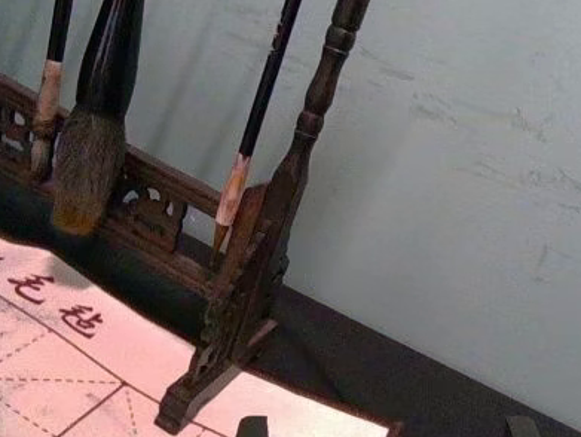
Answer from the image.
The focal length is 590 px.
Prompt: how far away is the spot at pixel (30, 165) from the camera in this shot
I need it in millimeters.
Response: About 361mm.

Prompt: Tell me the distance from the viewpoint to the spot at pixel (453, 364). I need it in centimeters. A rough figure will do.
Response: Looks like 41cm.

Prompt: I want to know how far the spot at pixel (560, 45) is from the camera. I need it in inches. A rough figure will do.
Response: The spot at pixel (560, 45) sits about 13in away.

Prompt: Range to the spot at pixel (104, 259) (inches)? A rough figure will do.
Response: About 16in from the camera.

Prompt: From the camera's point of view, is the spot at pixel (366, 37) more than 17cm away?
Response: yes

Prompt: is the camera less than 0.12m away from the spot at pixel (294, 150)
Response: no

